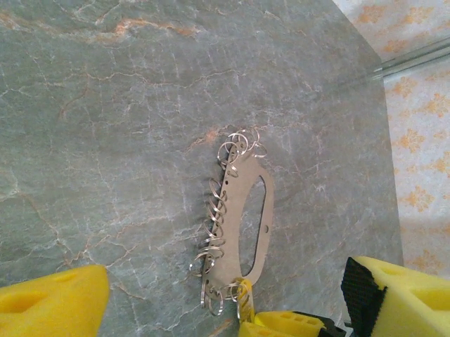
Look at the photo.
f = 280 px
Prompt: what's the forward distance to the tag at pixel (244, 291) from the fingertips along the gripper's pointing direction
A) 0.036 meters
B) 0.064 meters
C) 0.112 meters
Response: C) 0.112 meters

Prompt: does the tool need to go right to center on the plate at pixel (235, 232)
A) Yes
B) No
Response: A) Yes

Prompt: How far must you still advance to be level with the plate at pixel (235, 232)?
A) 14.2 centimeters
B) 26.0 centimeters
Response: A) 14.2 centimeters

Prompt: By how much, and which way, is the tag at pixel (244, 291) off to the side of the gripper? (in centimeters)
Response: 1.8 centimeters right.

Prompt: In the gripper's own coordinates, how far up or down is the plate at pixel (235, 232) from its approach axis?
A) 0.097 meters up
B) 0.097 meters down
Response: B) 0.097 meters down

